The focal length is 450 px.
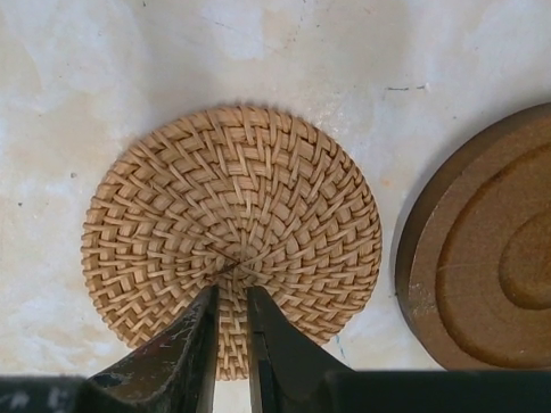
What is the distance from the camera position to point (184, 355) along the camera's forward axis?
3.26 inches

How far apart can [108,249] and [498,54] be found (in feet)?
0.446

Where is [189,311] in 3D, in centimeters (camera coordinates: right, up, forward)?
(-2.2, -2.7, 11.2)

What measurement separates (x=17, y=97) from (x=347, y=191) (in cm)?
10.3

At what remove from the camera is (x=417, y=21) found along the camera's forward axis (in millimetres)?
136

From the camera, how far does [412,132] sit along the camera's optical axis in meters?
0.147

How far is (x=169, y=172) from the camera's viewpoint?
0.444 feet

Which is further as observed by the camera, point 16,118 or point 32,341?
point 32,341

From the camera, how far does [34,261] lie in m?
0.141

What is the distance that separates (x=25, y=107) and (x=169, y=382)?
10.0cm

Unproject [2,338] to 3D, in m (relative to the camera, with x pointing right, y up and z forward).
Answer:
(-0.097, -0.047, 0.148)

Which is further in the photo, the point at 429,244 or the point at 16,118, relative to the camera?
the point at 429,244

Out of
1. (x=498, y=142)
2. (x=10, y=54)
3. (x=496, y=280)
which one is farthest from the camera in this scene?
(x=496, y=280)

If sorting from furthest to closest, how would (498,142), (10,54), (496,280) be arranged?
(496,280)
(498,142)
(10,54)

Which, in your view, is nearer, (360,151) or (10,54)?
(10,54)

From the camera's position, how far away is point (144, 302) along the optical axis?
0.146 metres

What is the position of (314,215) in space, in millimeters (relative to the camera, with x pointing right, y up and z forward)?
(12, -3, 144)

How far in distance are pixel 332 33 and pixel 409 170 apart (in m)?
0.050

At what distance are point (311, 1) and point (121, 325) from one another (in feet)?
0.389

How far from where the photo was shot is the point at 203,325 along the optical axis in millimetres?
104

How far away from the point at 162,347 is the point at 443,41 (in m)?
0.119

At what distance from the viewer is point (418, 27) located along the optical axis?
0.137 meters

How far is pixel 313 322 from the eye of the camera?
0.156 meters
